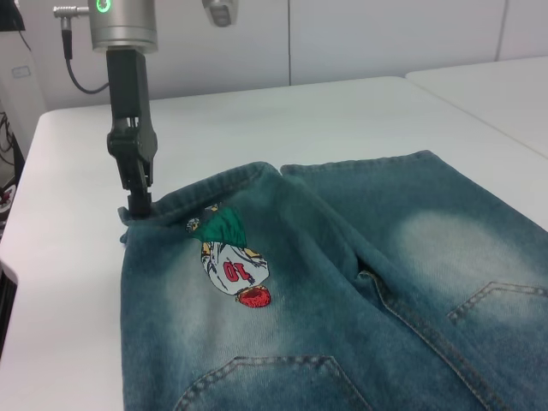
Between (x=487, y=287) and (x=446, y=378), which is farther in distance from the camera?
(x=487, y=287)

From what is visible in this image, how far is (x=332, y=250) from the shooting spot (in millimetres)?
416

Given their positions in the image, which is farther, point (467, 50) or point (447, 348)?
point (467, 50)

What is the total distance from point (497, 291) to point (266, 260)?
17.8 cm

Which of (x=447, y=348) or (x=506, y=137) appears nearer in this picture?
(x=447, y=348)

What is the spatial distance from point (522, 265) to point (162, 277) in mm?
284

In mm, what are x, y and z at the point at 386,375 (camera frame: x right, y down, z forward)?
(64, 102, 315)

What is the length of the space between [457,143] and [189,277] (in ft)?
1.261

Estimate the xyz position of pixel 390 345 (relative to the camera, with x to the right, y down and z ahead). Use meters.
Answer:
(0.069, 0.087, 0.327)

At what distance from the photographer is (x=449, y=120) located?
69.9 cm

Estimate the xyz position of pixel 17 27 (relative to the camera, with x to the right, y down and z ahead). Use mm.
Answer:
(-640, -437, 1276)

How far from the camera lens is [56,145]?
66.4 centimetres

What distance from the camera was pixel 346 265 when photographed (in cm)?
39.8

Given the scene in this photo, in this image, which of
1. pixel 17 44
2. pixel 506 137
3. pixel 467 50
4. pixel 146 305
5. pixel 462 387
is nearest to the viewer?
pixel 462 387

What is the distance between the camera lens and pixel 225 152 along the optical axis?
626 millimetres

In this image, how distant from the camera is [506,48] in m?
0.950

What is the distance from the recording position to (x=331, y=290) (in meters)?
0.378

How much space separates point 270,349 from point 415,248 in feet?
0.542

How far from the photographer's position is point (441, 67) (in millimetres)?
927

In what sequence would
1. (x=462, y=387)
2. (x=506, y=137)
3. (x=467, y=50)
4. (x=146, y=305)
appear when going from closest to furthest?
1. (x=462, y=387)
2. (x=146, y=305)
3. (x=506, y=137)
4. (x=467, y=50)

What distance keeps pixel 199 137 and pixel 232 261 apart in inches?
11.33

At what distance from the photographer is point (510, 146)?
2.024 ft

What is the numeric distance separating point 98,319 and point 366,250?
207 mm
